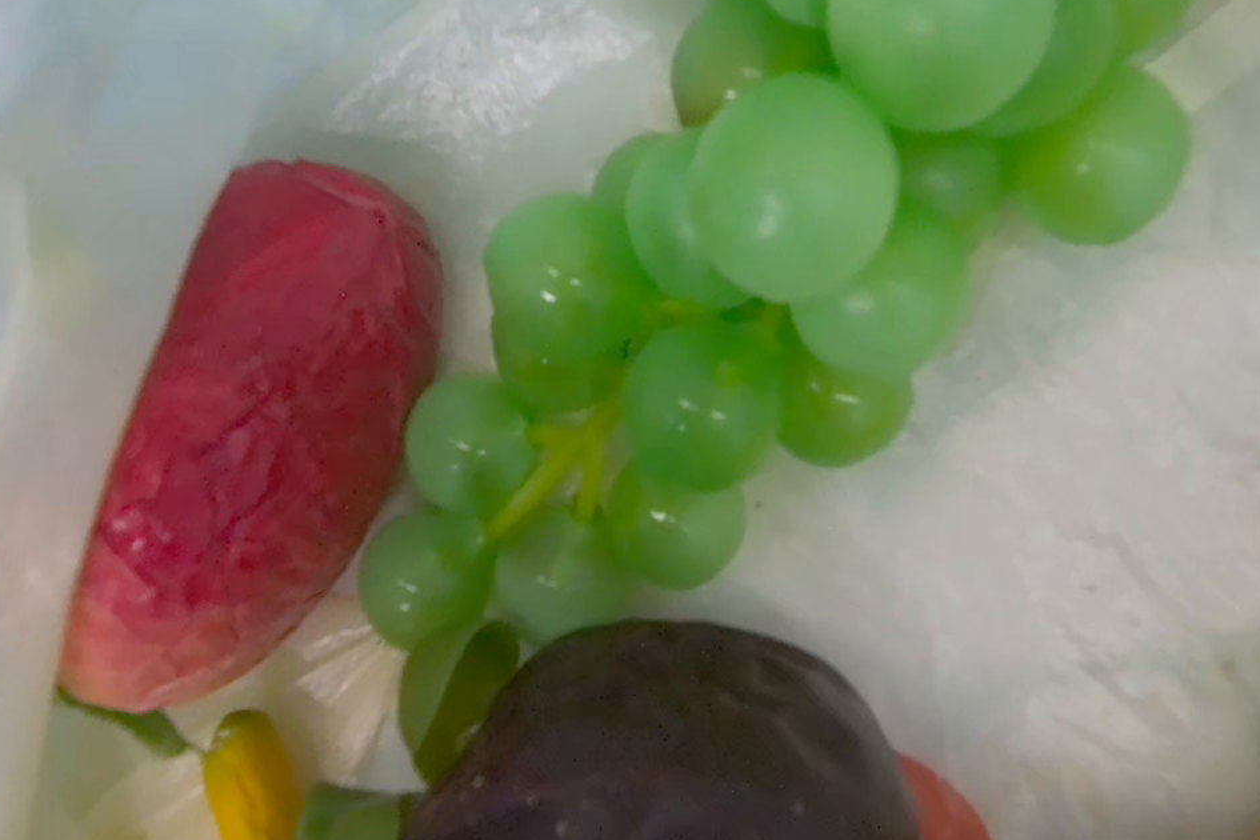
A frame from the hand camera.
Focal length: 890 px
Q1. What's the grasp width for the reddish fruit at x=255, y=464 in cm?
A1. 3.3 centimetres

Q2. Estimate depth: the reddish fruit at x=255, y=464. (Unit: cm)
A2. 10.5 centimetres

